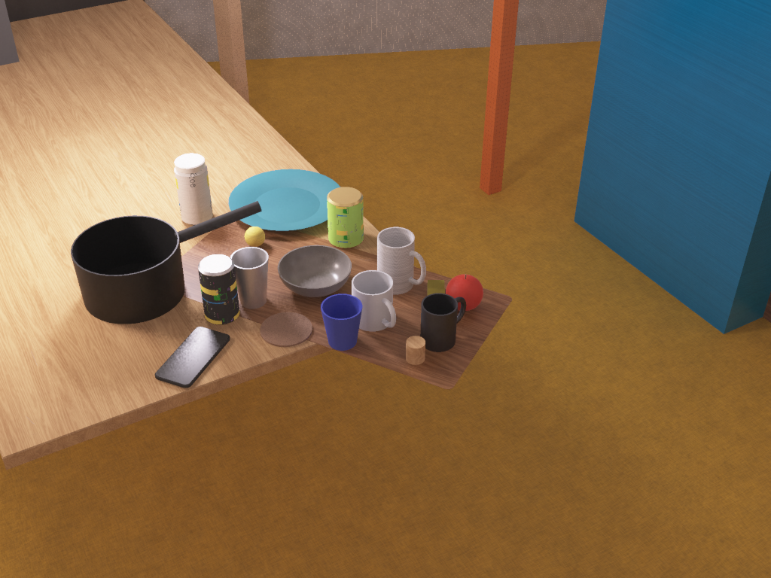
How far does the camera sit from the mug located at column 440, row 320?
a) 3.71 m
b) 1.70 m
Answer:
b
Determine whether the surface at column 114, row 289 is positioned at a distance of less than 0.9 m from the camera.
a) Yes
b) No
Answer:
b
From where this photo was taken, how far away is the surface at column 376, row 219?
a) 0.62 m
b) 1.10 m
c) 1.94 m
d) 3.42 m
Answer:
d
